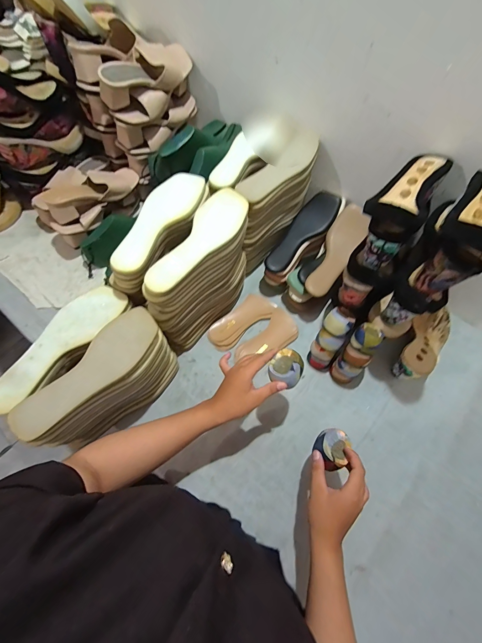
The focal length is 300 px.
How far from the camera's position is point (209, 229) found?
51.5 centimetres

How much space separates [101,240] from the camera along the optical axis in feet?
2.368

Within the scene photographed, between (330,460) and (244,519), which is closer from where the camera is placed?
(330,460)

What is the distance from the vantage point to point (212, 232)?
51.2 centimetres

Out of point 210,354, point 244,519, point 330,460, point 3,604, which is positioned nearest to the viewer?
point 3,604

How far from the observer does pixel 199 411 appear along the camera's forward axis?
0.451m

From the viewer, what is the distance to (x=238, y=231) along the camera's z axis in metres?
0.526

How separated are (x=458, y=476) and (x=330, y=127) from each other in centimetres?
70.9

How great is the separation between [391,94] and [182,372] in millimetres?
646

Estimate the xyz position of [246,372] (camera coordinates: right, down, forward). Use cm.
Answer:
(0.9, 7.9, 47.0)

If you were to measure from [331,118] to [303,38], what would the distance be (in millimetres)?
133

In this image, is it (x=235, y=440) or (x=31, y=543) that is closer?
(x=31, y=543)

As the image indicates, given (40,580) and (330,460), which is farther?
(330,460)

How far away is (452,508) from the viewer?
53.1 centimetres

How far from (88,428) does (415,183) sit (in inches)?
26.22

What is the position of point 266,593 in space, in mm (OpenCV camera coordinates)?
(22, 233, 260)

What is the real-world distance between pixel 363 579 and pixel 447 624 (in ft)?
0.427

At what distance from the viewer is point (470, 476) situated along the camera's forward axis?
55.5cm

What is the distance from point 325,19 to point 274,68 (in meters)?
0.142

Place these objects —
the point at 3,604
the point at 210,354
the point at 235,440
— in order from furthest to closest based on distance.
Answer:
1. the point at 210,354
2. the point at 235,440
3. the point at 3,604

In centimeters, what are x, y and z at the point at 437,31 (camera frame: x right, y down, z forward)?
(29.9, -44.2, 46.2)

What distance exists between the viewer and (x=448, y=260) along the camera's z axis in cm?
41.1

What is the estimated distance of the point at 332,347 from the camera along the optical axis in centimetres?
58.5
